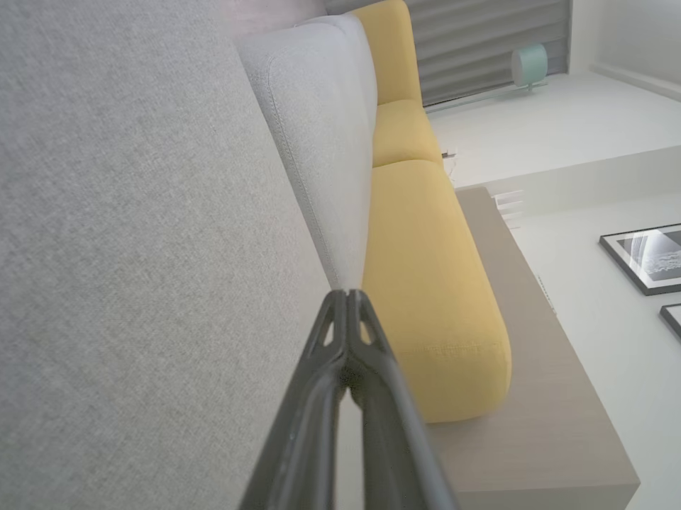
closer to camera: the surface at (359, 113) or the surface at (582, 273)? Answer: the surface at (359, 113)
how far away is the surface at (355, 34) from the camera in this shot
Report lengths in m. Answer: 1.736 m
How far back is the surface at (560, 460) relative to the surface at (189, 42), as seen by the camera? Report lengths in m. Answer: 0.507 m
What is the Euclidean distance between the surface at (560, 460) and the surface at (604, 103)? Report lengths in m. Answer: 2.612 m
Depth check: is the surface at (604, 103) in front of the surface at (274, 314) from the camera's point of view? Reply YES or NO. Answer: NO
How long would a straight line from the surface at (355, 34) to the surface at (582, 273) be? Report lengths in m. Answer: 1.566 m
